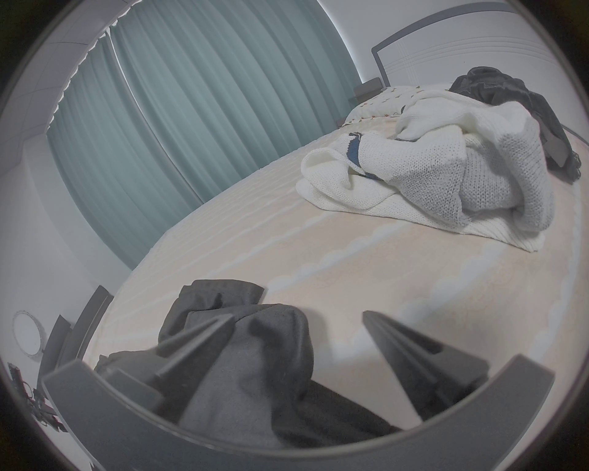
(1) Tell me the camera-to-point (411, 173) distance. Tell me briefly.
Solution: The depth is 110 millimetres.
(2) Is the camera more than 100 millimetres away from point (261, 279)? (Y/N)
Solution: Y
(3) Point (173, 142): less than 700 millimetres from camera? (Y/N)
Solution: N
